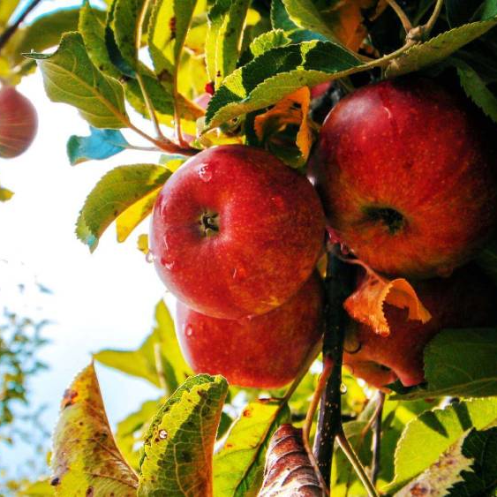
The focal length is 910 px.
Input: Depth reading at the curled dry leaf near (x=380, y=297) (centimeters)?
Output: 35.0
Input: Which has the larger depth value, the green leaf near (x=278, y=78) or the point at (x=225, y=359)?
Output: point at (x=225, y=359)
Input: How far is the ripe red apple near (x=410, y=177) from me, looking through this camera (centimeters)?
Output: 35.7
